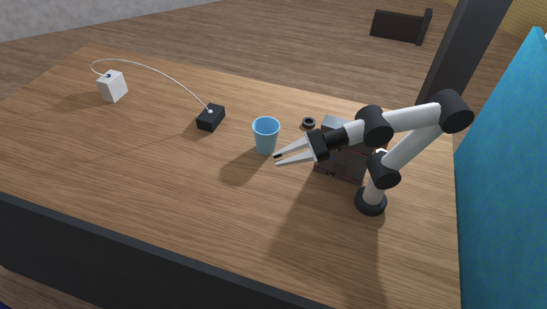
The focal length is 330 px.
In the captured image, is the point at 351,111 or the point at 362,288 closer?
the point at 362,288

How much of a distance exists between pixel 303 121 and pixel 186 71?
1.985 ft

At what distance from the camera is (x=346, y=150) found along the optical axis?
978mm

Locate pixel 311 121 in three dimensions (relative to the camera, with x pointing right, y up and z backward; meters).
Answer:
(0.143, 0.124, -1.262)

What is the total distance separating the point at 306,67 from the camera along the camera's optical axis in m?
2.739

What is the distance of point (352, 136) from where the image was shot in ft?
2.560

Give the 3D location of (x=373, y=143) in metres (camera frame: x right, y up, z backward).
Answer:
(0.237, 0.027, -0.791)

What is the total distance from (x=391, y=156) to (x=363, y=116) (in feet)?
0.465

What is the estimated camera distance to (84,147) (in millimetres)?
1142

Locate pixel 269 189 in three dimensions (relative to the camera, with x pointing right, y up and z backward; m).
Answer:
(-0.013, -0.110, -1.043)

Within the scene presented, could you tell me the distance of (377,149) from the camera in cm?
114.9

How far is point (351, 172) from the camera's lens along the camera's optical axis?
1.032 metres

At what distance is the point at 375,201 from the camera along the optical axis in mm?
959

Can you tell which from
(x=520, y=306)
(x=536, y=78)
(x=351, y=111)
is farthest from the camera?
(x=351, y=111)

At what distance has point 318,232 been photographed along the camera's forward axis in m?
0.945

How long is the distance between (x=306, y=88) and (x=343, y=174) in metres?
1.587

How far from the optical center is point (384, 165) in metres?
0.867

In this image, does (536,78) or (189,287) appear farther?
(536,78)

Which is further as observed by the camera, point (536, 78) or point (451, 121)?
point (536, 78)

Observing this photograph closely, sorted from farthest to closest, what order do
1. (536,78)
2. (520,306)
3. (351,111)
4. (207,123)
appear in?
(351,111) → (207,123) → (536,78) → (520,306)

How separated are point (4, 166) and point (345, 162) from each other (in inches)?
42.94

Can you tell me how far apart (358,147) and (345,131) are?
0.605ft

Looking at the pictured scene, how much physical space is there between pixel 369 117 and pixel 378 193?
256mm
